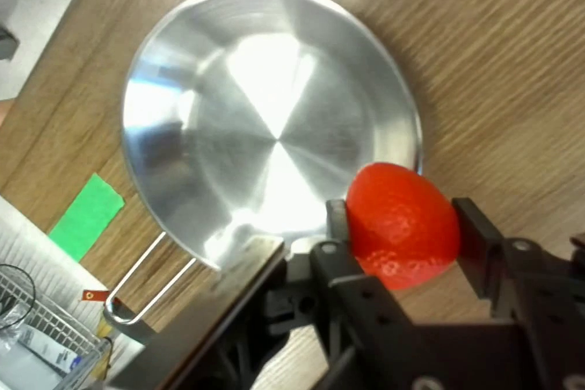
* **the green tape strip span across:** 24 mm
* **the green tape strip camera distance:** 245 mm
